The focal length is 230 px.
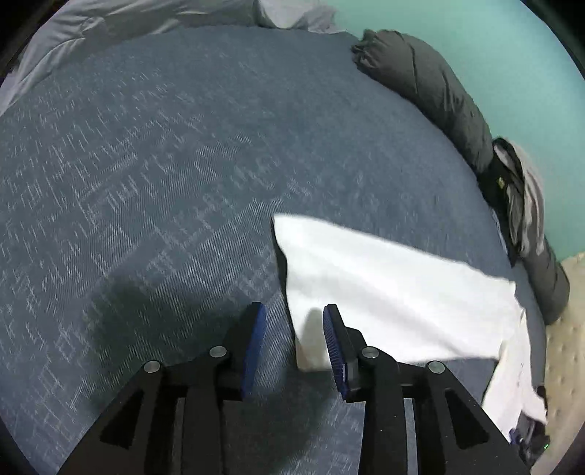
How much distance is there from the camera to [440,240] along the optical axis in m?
0.287

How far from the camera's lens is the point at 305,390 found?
0.438 ft

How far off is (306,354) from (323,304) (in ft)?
0.127

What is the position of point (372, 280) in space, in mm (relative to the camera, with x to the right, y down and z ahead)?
(68, 27, 181)

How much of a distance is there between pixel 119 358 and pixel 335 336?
12.5 cm

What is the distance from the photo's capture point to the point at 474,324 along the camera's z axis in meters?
0.238

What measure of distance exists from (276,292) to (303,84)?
32.3cm

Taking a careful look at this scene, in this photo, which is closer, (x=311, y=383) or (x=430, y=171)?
(x=311, y=383)

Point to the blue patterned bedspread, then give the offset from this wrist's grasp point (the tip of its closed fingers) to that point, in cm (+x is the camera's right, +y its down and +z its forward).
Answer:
[164,164], offset (-10.0, -10.1, 1.7)

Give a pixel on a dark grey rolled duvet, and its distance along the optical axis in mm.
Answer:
[431, 91], 482 mm

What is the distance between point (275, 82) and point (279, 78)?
23mm

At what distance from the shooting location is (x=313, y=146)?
0.755 feet

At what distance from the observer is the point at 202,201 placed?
0.152 meters

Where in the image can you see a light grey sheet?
(109, 22)

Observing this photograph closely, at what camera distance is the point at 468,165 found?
0.604 meters

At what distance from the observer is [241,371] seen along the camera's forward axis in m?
0.072

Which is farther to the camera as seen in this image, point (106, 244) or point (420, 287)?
point (420, 287)

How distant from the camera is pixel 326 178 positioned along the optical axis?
0.218m

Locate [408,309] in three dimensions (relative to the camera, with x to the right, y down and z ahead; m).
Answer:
(0.109, 0.057, 0.188)

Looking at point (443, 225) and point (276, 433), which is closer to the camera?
point (276, 433)
